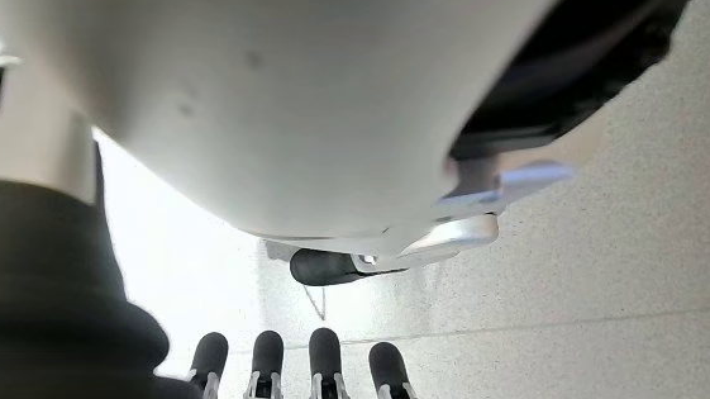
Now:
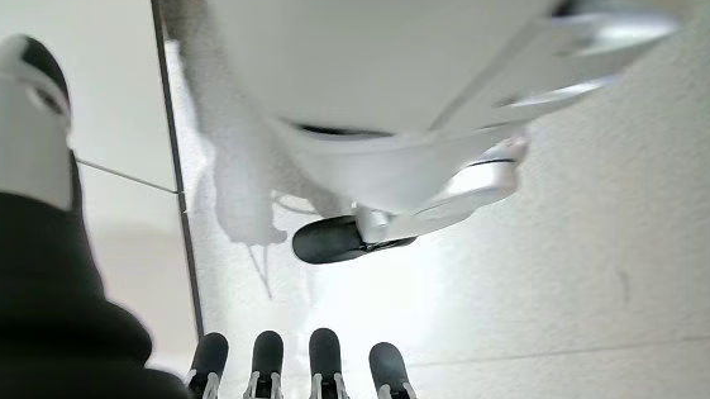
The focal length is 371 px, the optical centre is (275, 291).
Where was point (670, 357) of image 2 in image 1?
[446, 342]
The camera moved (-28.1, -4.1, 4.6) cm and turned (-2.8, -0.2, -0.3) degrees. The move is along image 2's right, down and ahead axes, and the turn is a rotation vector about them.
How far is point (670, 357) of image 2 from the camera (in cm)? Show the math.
Same point in image 1: (446, 342)
Lens distortion: too large to triangulate
Estimated depth ≈ 48.0 cm
